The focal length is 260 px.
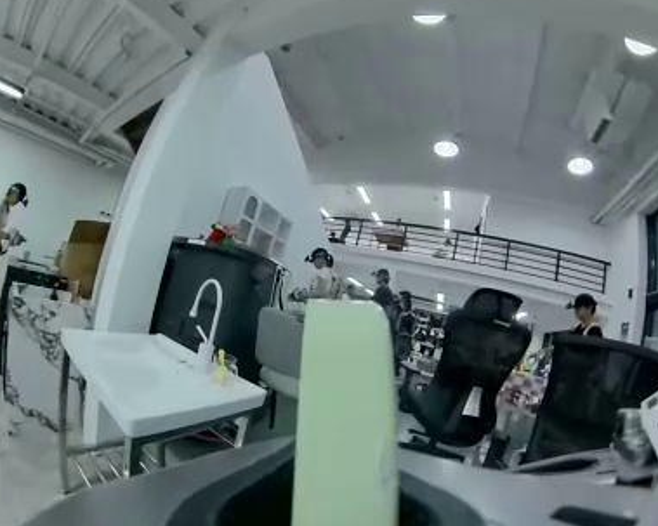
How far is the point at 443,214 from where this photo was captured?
6619 mm

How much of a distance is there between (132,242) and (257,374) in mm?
990

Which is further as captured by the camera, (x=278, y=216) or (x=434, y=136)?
(x=434, y=136)

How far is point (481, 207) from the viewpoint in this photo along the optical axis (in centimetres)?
621.8

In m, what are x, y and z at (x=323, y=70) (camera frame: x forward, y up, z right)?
(4.884, 3.947, -0.071)

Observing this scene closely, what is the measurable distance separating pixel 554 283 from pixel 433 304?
9.296ft

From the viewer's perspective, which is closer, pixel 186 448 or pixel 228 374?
pixel 228 374

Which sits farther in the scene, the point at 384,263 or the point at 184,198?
the point at 384,263

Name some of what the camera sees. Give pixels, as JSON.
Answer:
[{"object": "soap dish", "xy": [346, 445]}]

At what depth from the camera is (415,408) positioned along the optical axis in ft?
4.20

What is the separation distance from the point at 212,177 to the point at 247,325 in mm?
1870

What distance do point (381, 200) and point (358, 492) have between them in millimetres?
7416

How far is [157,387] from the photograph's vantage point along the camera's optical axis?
0.60 m

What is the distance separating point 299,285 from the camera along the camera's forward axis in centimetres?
428.1

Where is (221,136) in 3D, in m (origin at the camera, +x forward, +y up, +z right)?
(2.510, 1.332, -1.079)

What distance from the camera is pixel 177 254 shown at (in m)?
1.37

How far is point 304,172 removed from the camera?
4.11 metres

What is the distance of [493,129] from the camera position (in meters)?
5.25
